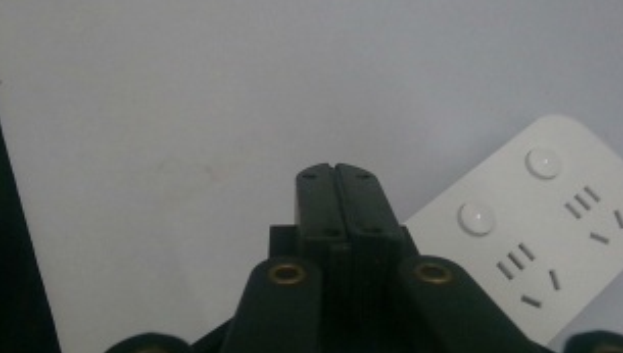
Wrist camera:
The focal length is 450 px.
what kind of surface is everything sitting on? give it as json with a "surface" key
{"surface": "plain pale grey or white surface"}
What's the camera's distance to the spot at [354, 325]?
Approximately 7.9 cm
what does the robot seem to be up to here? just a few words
maybe pressing a power strip button
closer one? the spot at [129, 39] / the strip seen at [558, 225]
The strip seen at [558, 225]
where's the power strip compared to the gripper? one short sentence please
the power strip is to the right of the gripper.
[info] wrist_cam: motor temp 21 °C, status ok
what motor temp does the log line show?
21 °C
